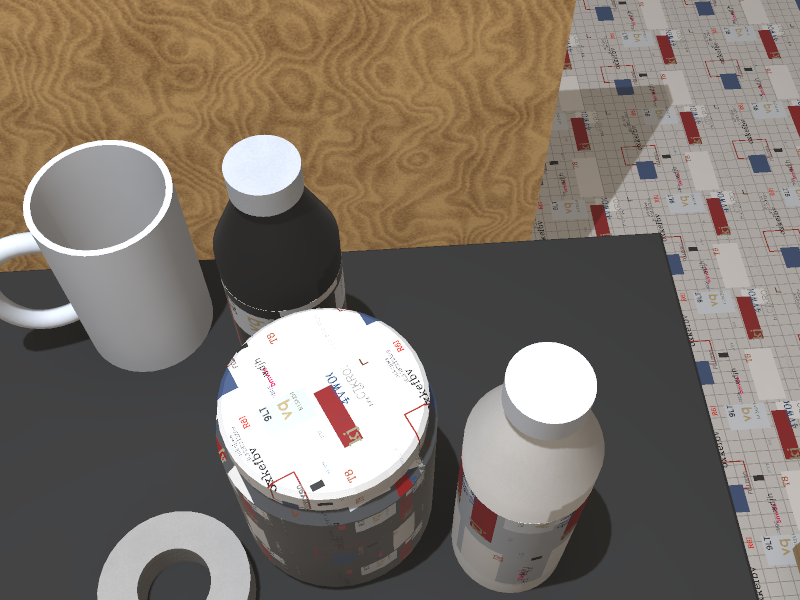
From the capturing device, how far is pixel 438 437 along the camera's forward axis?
0.469m

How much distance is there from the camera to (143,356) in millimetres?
475

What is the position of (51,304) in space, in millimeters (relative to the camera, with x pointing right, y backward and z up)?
(-188, -511, -2)

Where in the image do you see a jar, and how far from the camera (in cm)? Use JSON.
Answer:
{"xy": [329, 444], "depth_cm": 35.0}

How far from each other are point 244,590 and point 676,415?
226mm

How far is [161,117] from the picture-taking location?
0.824 metres

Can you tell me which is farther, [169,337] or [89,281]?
[169,337]

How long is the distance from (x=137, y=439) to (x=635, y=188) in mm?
1094

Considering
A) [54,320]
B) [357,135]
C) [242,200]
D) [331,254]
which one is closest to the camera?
[242,200]

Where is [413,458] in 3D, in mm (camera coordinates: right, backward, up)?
(5, -357, -60)

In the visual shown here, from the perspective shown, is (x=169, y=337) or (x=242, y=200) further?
(x=169, y=337)

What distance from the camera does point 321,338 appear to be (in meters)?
0.374

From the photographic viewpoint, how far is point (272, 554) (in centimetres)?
41.4

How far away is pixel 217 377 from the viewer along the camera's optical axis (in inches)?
19.17

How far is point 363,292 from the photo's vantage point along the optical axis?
1.687 ft

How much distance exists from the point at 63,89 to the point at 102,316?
416 millimetres

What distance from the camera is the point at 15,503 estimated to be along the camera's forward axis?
45.1cm

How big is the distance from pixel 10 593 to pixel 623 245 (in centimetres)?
35.8
